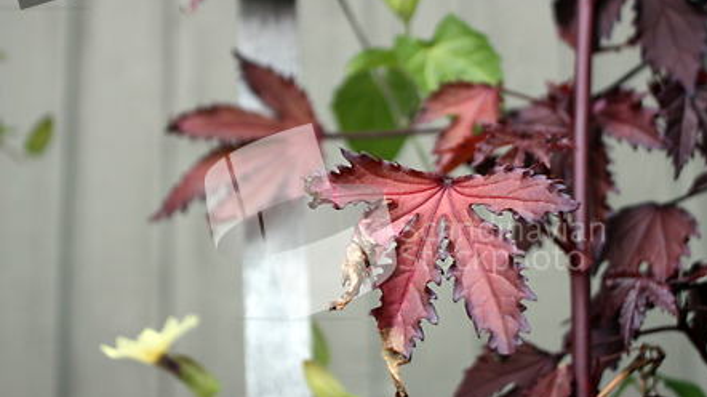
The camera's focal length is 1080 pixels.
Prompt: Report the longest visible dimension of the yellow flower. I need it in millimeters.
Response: 49

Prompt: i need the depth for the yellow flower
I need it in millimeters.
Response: 554

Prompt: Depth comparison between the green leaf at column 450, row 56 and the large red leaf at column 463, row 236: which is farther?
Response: green leaf

